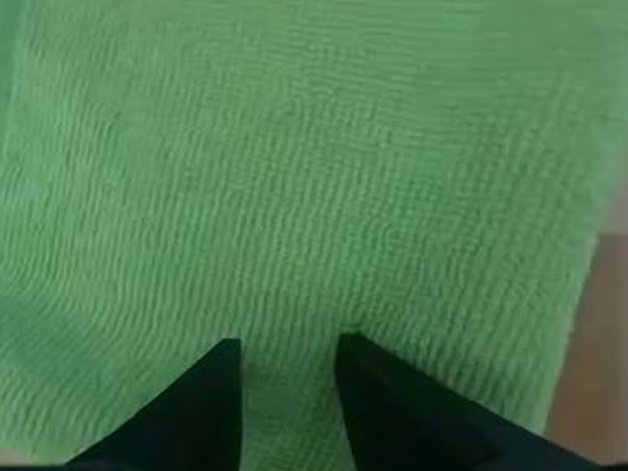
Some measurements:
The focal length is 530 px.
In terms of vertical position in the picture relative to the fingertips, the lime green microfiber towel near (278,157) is further up.
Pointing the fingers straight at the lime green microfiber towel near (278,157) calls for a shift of 0.2 cm to the left and 4.0 cm up.
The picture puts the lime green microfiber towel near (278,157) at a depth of 11.0 cm.
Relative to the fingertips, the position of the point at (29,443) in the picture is lower.
